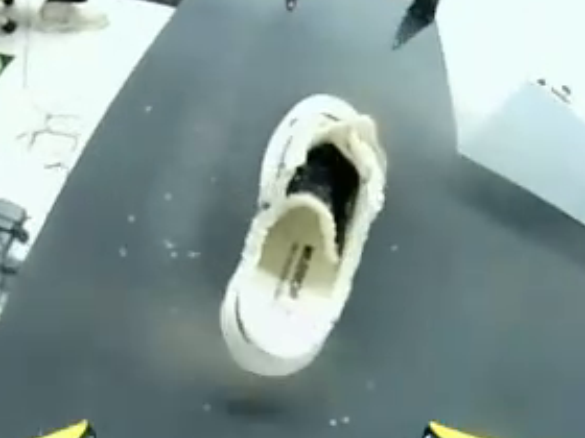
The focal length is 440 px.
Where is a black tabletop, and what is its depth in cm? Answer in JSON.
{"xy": [118, 372], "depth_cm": 28.9}
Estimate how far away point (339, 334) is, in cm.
34.8
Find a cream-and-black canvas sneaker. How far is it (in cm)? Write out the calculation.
Location: (303, 232)
Edge pixels: (252, 223), (363, 254)
Apparent size = √((363 − 252)² + (254 − 223)²) = 115 px
Actual size ≈ 7.9 cm
Depth = focal length × actual size / apparent size = 440 × 7.9 / 115 = 30.2 cm
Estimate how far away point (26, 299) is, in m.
0.290
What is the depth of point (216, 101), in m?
0.414
